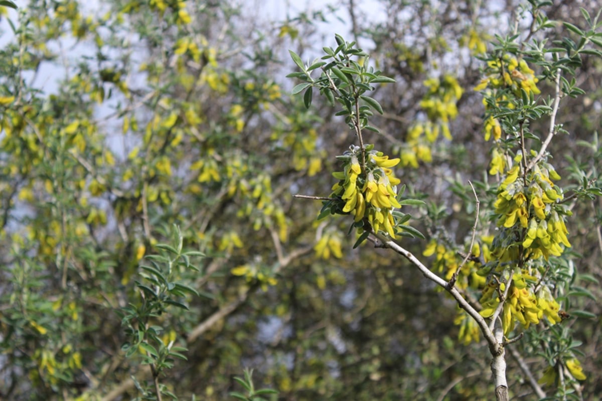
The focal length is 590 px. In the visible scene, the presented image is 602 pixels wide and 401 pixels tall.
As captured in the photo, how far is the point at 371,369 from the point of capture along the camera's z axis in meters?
4.53

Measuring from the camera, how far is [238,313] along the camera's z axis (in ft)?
17.2

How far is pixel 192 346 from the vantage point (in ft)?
16.1

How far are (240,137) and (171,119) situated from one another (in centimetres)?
77

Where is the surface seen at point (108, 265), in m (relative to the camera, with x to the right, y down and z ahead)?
(-1.12, 0.38, 3.46)

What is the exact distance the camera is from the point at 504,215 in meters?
1.75

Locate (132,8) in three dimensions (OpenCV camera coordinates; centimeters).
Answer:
(-105, -120, 370)

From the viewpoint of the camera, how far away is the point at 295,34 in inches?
157

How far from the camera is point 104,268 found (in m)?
3.51

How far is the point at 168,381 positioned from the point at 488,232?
2.82m

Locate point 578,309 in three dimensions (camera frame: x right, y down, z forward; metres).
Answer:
(1.38, 0.54, 2.96)

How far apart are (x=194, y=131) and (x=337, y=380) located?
7.92 feet

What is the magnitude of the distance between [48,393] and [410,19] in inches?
133

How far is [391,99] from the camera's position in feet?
16.0

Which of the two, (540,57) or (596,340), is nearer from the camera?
(540,57)

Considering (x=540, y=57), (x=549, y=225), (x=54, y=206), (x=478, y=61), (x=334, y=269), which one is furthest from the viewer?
(x=334, y=269)

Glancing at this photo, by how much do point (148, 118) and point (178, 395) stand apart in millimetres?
2688

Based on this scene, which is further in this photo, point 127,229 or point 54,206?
point 127,229

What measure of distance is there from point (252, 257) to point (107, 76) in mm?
1990

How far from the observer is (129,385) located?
3684 millimetres

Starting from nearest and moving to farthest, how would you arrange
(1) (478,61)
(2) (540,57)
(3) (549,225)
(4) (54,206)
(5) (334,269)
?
(3) (549,225) < (2) (540,57) < (4) (54,206) < (1) (478,61) < (5) (334,269)

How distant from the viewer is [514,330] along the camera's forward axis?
2.76m

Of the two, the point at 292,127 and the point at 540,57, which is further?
the point at 292,127
